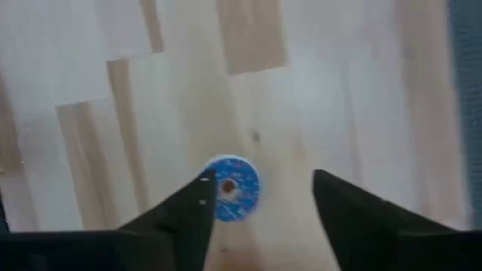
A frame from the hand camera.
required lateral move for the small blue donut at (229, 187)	left
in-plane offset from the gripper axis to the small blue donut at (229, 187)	left 0.8 inches; down 1.6 inches
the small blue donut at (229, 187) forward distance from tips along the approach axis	2.2 inches
